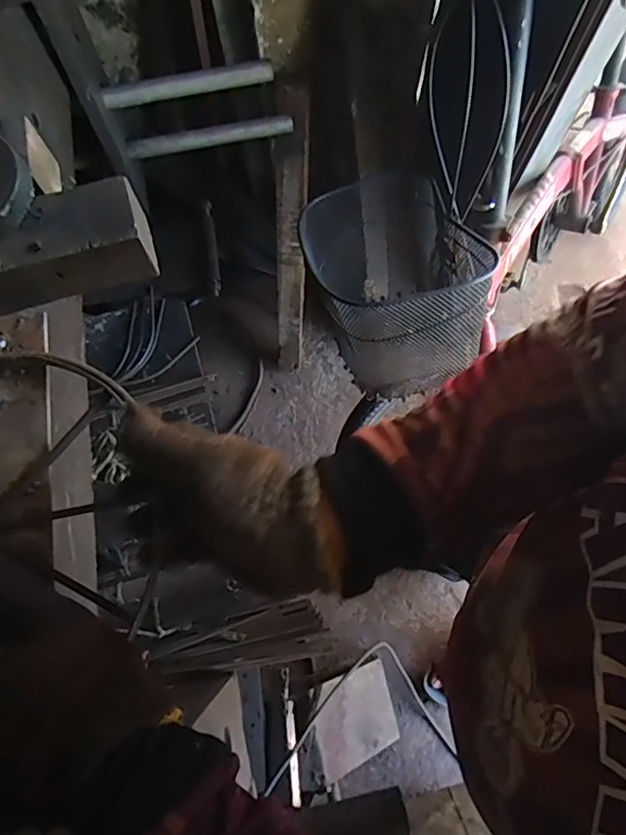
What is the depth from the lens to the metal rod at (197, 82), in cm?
72.7
